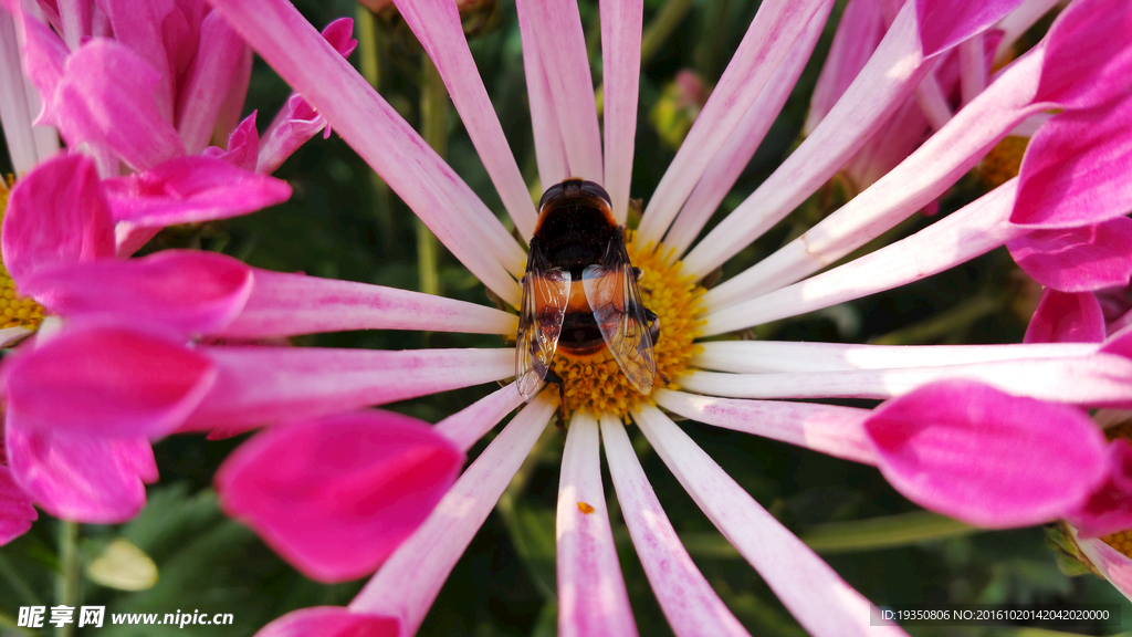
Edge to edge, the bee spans 0.007 m.
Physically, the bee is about 0.014 m in length.
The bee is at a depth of 0.056 m.
